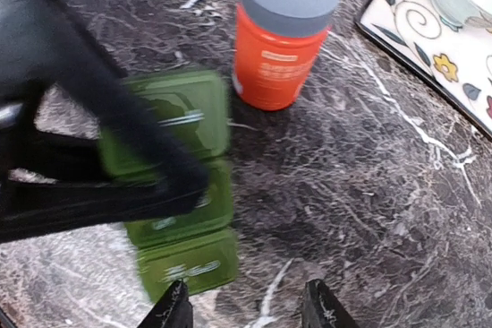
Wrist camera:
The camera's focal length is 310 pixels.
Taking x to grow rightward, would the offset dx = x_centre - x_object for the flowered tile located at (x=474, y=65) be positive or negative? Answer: negative
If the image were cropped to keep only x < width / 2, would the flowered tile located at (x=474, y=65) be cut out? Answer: yes
